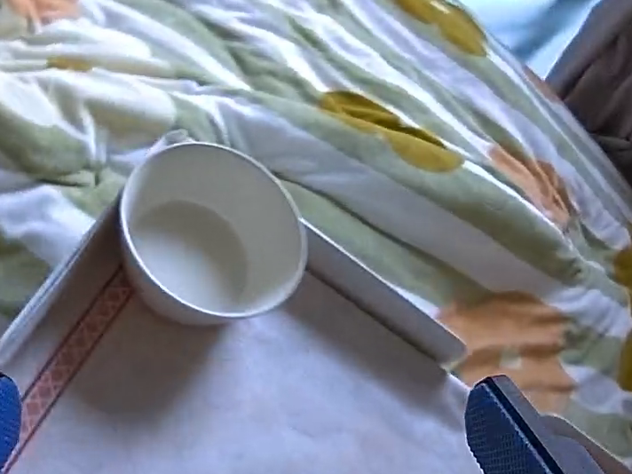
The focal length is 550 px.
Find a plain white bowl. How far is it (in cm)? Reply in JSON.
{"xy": [211, 243], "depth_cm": 35.9}
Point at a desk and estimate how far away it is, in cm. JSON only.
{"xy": [245, 436], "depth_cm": 30.8}
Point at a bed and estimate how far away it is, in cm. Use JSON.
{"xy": [155, 35], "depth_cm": 68.9}
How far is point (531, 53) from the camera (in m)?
1.32
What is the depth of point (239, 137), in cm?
65.1
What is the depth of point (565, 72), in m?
1.22
